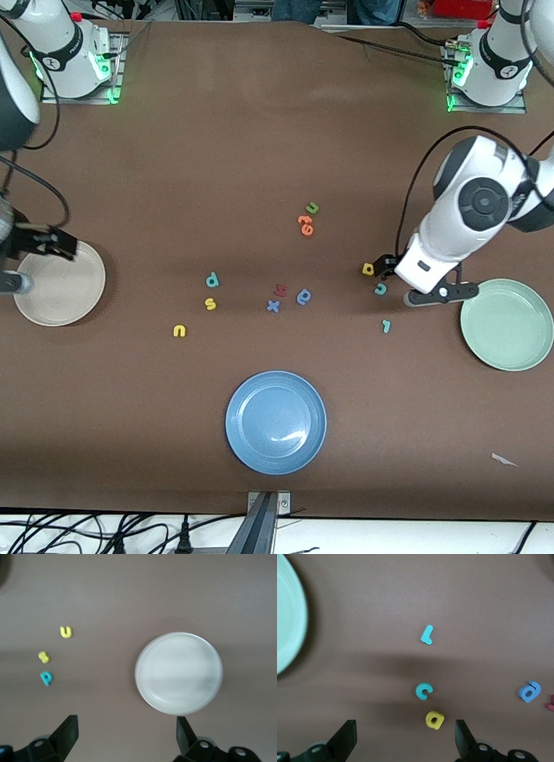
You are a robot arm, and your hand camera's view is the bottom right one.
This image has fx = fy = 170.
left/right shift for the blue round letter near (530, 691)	Right 18.9 cm
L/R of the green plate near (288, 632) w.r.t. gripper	Left
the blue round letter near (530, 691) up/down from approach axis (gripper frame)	Up 0.4 cm
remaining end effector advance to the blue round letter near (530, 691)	9.9 cm
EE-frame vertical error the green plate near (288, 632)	Up 9.4 cm
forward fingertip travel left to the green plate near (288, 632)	6.4 cm
